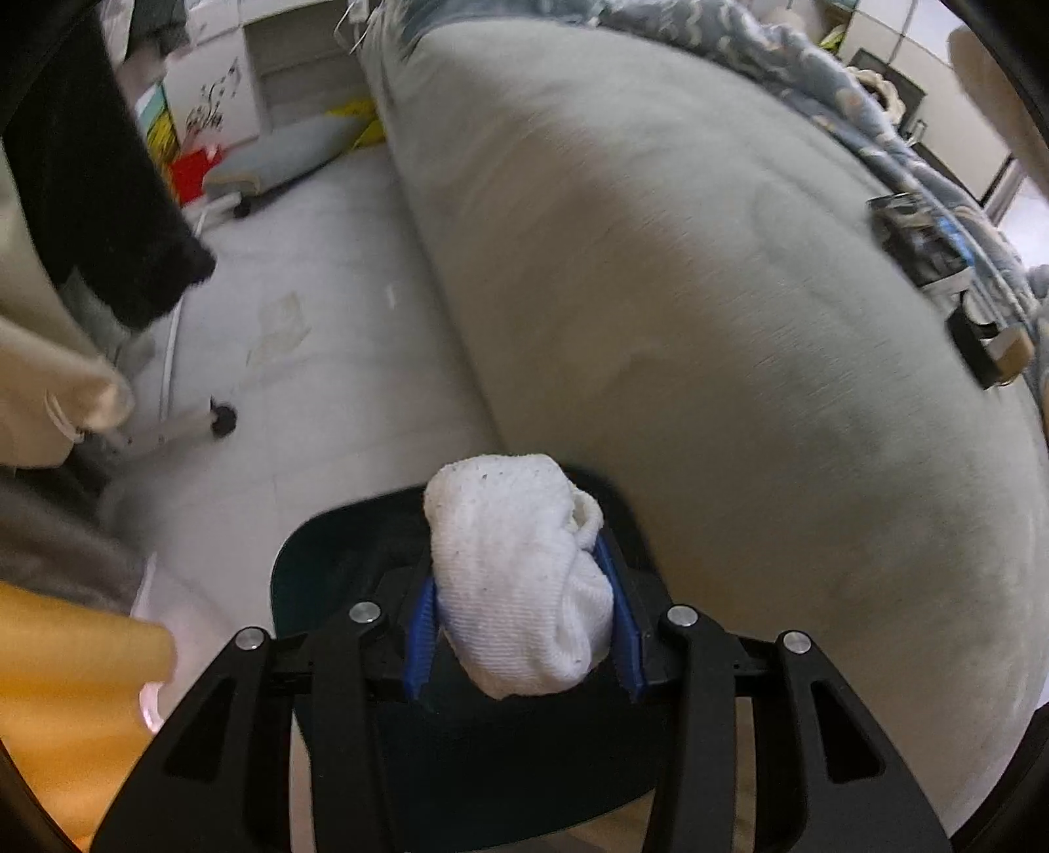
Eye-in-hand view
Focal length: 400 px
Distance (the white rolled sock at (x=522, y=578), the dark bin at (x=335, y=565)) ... 20.1 cm
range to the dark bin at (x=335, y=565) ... 23.5 cm
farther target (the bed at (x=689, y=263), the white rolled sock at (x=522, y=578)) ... The bed
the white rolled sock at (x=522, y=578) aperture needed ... 3.8 cm
